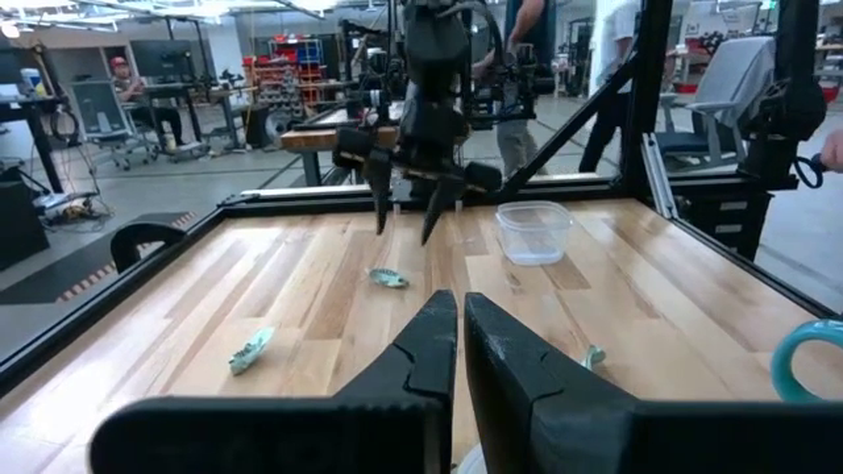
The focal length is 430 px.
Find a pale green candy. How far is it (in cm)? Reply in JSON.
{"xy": [244, 357], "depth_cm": 37.2}
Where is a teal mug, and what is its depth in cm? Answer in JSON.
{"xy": [818, 328], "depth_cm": 25.5}
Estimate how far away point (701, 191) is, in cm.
71.7
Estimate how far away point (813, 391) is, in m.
0.312
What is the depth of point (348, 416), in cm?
3.5
